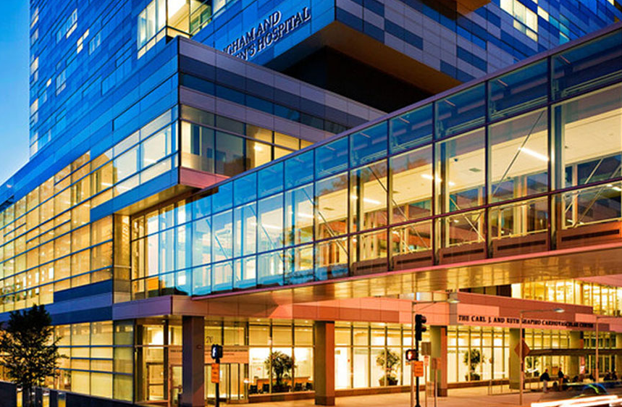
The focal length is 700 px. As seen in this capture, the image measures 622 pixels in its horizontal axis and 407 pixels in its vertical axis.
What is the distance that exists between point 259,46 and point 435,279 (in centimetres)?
2515

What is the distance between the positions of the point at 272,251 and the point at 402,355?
2265 centimetres

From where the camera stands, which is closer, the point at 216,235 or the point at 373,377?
the point at 216,235

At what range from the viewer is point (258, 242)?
1109 inches

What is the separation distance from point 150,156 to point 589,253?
23.6m

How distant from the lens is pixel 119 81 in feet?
161

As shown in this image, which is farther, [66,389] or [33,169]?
[33,169]

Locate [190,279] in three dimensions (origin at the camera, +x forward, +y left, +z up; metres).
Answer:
(32.41, 5.58, -3.55)

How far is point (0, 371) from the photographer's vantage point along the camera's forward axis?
2300 inches

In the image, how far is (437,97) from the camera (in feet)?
69.6

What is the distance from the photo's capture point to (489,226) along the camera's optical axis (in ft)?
62.1

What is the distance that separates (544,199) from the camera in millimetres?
17863

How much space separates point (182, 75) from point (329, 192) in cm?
1180

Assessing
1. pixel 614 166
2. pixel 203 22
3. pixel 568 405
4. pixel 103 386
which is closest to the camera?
pixel 614 166

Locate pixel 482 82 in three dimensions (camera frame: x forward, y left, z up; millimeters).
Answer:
(19952, -4913, 3450)

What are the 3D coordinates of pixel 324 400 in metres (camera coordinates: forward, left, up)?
(36.30, -0.68, -10.32)

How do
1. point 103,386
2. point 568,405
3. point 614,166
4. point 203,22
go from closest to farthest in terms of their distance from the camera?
1. point 614,166
2. point 568,405
3. point 103,386
4. point 203,22

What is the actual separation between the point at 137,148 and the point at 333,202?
50.5 ft

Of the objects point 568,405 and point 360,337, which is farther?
point 360,337

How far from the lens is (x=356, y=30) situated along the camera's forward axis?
39.8m

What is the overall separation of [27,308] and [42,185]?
919 cm

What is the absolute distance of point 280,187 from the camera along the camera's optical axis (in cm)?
2732

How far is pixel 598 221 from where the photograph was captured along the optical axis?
16636mm
